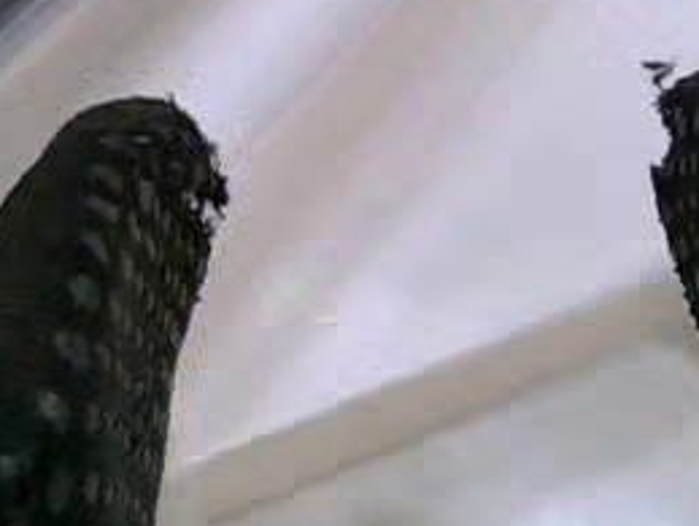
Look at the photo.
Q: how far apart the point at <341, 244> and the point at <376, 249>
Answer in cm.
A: About 0.7 cm
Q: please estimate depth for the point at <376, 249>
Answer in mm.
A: About 203 mm
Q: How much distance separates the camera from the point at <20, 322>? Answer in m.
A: About 0.066 m
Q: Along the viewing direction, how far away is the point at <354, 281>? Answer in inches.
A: About 7.9 in
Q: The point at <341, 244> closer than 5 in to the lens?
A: No
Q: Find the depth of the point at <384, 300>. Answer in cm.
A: About 19.9 cm
